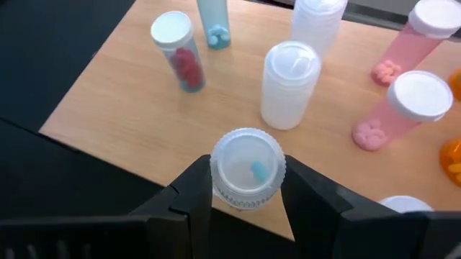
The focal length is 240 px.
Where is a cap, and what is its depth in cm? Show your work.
Position in the image: (247, 161)
Opposite edges: (222, 198), (270, 136)
Size in the image = sqrt((270 - 222)^2 + (198 - 136)^2) = 78 px
Physical size ≈ 3.6 cm
Depth = focal length * physical size / size in the image = 240 * 3.6 / 78 = 11.1 cm
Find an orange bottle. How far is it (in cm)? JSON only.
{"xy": [450, 150], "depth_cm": 15.1}
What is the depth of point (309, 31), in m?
0.162
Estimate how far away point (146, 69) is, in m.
0.220
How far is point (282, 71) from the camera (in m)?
0.129
